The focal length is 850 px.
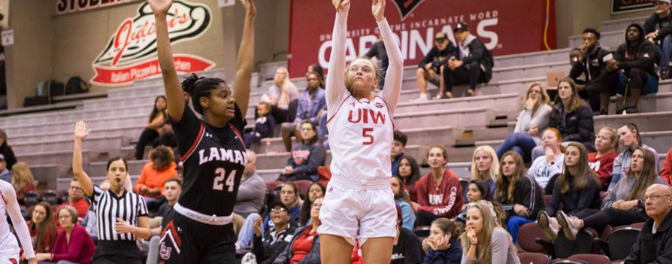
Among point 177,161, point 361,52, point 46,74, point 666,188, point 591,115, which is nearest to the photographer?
point 666,188

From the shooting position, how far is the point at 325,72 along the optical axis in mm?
16789

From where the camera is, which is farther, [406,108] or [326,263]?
[406,108]

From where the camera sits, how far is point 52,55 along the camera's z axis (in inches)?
886

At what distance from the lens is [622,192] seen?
26.8ft

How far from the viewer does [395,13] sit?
16.3 metres

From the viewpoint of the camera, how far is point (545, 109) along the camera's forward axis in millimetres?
10214

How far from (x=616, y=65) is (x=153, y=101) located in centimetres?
1054

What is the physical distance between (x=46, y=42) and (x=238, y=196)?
1404cm

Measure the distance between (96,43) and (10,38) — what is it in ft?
6.91

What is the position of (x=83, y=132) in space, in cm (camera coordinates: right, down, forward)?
(-197, 1, 662)

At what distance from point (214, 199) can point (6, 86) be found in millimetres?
18979

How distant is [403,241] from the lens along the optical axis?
26.3 feet

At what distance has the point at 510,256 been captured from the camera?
7257mm

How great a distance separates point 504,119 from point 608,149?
9.71ft

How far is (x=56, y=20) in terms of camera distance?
22.5 m

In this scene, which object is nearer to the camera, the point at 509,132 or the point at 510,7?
the point at 509,132

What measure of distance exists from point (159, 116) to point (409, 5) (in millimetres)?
5174

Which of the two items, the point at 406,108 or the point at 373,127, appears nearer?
the point at 373,127

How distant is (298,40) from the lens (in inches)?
684

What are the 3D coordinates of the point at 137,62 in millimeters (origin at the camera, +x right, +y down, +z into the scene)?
(-4827, -1697, 20596)

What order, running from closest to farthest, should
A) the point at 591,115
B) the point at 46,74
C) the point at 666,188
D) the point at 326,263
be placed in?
the point at 326,263, the point at 666,188, the point at 591,115, the point at 46,74

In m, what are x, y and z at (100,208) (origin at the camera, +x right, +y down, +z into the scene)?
(-2.07, 0.67, 7.42)
